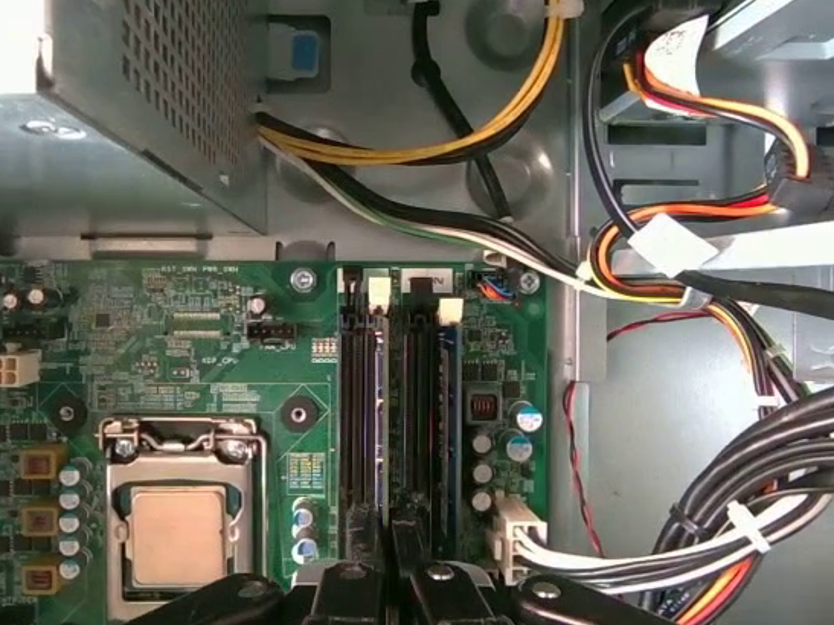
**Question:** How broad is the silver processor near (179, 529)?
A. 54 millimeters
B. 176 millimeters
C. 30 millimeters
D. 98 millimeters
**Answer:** C

